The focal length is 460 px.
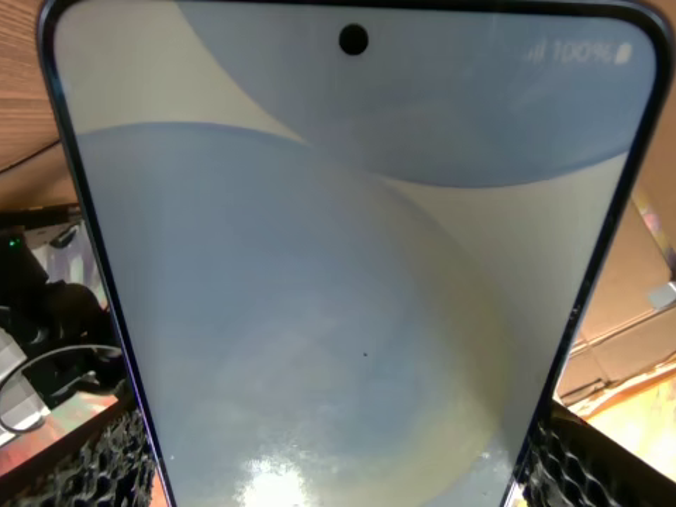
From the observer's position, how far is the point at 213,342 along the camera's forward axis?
0.254 ft

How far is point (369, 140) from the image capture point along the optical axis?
0.060m

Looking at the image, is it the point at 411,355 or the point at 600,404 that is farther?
the point at 600,404

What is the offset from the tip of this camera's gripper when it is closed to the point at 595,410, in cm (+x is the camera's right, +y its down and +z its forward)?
(57.8, 32.0, 91.5)

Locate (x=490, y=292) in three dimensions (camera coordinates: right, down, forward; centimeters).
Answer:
(2.4, 0.6, 7.0)

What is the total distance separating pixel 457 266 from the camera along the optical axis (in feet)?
0.224

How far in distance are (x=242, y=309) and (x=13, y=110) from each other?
0.397m

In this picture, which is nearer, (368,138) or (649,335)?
(368,138)

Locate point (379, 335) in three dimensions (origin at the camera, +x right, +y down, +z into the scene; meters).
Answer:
(0.007, 0.013, 0.075)

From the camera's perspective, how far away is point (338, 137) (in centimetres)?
6.0

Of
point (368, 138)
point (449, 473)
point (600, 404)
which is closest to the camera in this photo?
point (368, 138)

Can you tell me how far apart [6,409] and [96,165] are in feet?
1.929

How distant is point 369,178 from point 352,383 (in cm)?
3.7

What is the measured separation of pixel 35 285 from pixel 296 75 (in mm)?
555

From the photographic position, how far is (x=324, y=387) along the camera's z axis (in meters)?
0.081

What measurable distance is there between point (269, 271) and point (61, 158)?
0.510m

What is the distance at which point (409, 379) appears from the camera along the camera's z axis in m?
0.079

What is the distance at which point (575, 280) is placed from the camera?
68 millimetres

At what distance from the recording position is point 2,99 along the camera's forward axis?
344 mm

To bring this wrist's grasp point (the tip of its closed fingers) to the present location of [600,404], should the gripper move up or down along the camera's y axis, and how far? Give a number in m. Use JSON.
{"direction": "down", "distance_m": 0.306}

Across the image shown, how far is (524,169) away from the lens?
61 millimetres

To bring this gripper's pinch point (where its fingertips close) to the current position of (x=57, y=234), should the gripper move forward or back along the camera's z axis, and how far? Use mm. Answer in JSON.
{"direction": "forward", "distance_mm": 489}

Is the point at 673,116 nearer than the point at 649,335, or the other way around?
the point at 673,116

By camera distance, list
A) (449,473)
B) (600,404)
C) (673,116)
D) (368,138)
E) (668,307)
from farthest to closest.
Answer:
(600,404)
(668,307)
(673,116)
(449,473)
(368,138)

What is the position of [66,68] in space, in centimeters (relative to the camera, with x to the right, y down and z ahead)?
(-3.4, -2.4, 5.8)

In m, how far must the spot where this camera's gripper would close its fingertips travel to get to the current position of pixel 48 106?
0.412
